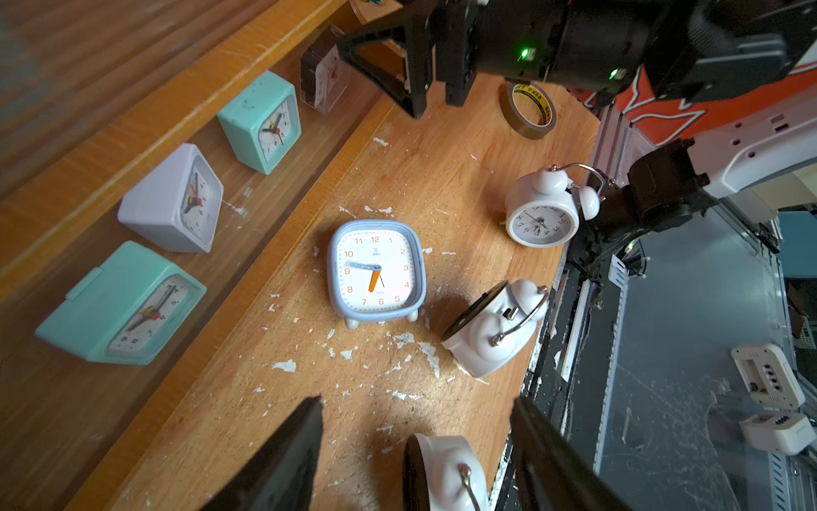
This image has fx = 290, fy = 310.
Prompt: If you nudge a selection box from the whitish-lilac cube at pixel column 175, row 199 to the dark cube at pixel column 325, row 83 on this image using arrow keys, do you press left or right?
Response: Right.

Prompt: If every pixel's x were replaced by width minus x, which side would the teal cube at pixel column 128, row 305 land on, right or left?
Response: Right.

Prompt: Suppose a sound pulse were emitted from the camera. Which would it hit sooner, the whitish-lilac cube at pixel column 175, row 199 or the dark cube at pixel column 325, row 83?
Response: The whitish-lilac cube.

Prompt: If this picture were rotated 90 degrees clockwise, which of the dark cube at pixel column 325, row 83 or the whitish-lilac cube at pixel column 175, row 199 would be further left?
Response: The whitish-lilac cube.

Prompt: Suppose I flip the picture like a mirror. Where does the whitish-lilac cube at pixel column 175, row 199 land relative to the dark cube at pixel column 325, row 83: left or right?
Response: Right.

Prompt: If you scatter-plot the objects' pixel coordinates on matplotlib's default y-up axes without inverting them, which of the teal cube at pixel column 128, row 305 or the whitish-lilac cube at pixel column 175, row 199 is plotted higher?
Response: The teal cube.

